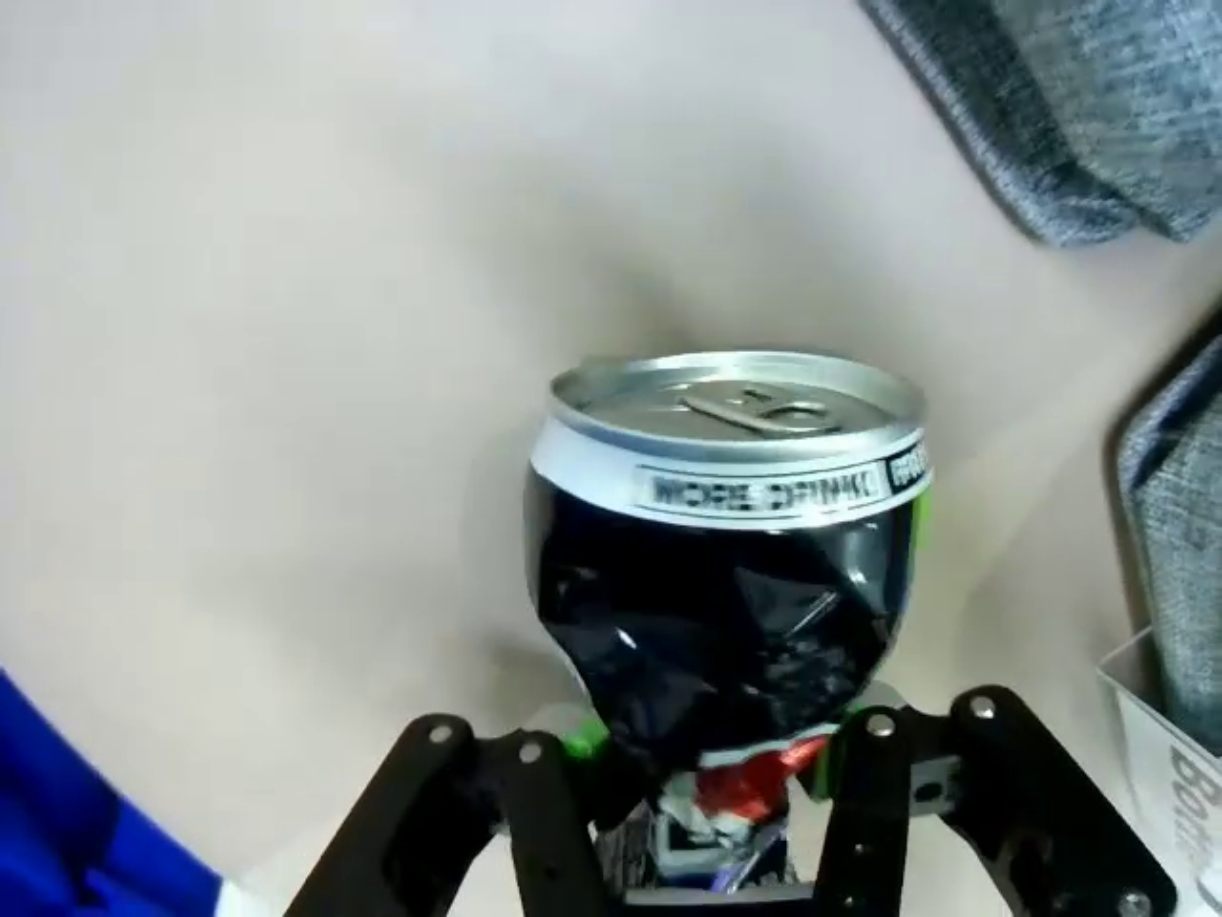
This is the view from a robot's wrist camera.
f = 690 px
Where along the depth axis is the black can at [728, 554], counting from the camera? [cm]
8.5 centimeters.

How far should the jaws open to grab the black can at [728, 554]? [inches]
2.2 inches.

